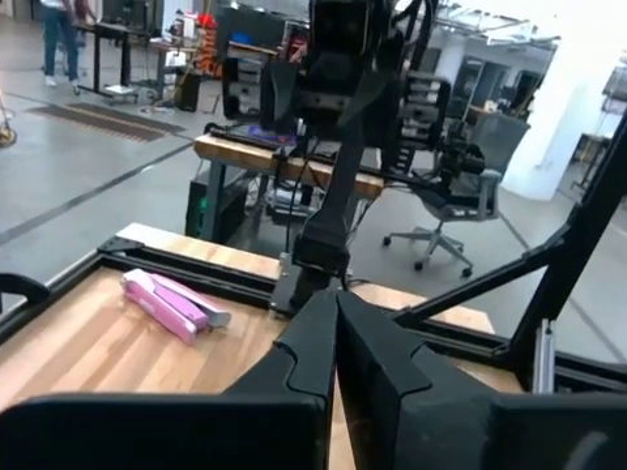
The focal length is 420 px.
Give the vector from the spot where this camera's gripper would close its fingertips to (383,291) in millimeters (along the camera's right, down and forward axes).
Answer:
(135, 96, 759)

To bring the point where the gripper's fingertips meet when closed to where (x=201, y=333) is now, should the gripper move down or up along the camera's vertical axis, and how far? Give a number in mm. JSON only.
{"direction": "down", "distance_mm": 129}

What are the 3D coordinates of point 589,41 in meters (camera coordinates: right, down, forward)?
(2.871, -2.017, 4.438)

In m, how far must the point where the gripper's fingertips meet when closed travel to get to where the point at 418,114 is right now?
0.30

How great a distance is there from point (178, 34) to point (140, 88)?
984 millimetres

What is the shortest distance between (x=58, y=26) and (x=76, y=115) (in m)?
1.15

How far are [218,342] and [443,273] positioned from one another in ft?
8.86

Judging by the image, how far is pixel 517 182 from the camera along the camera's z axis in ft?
16.63

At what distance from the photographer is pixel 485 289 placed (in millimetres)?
661

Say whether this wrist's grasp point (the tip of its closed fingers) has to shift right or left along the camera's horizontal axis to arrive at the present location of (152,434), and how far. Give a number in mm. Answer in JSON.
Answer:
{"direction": "left", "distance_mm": 20}

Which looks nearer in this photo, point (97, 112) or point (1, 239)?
point (1, 239)

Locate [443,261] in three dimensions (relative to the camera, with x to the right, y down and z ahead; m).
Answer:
(1.005, 0.207, 3.298)

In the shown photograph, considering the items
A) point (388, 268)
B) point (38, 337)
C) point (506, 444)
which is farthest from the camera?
point (388, 268)

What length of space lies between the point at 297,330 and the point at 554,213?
18.668ft

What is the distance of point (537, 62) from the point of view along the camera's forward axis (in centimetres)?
471.2

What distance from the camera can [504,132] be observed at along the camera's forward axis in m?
3.01

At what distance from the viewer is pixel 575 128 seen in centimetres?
476.0

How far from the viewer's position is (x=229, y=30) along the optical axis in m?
5.11

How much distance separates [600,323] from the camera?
2903 mm

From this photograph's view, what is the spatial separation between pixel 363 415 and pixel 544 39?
5.59m

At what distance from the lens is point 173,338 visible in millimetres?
608

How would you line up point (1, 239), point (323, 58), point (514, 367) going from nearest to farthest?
point (323, 58) < point (514, 367) < point (1, 239)

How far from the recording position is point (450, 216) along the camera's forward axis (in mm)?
2863

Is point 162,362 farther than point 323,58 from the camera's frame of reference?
Yes

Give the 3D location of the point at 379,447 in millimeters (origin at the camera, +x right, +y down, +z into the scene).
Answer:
(11, 35, 69)

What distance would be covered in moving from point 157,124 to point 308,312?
5571 mm

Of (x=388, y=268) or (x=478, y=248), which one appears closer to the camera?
(x=388, y=268)
